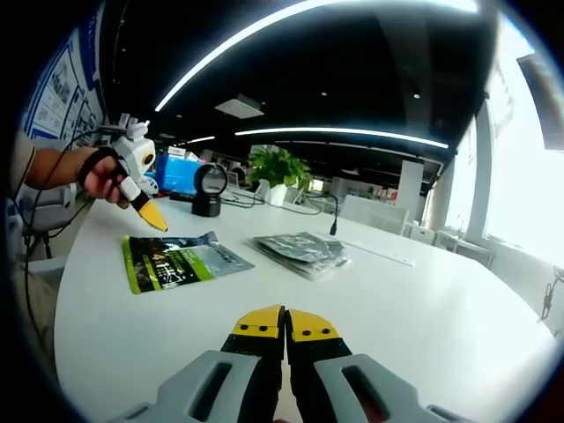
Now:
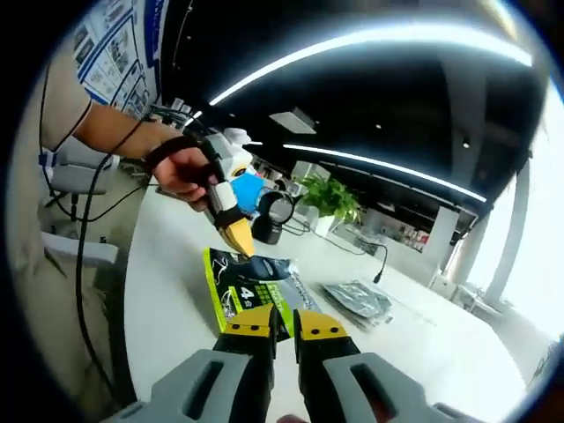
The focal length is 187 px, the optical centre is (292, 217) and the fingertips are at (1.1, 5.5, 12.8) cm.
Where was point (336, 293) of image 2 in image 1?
[271, 244]
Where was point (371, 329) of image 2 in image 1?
[316, 274]
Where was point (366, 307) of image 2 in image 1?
[309, 252]
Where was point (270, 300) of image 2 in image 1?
[181, 258]
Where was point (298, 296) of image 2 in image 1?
[214, 252]
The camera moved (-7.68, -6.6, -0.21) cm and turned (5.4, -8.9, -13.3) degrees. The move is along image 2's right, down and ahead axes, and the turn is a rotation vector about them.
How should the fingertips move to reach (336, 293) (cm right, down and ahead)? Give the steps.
In image 1: (271, 244)
Lens distortion: too large to triangulate
Depth: about 31.1 cm
Right of the camera: about 7.9 cm
Down from the camera: about 13.9 cm
Offset = (right, down, depth) - fingertips = (7.9, 13.9, 31.1) - (1.1, 5.5, 12.8) = (6.8, 8.4, 18.3) cm
If I closed now, would that point be between the fingertips? no
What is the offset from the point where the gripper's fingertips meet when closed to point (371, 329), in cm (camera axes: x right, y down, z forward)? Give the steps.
In image 1: (316, 274)
Lens distortion: too large to triangulate
Depth: about 24.5 cm
Right of the camera: about 12.9 cm
Down from the camera: about 18.3 cm
Offset = (right, down, depth) - fingertips = (12.9, 18.3, 24.5) - (1.1, 5.5, 12.8) = (11.8, 12.8, 11.7) cm
If I closed now, would that point be between the fingertips? no
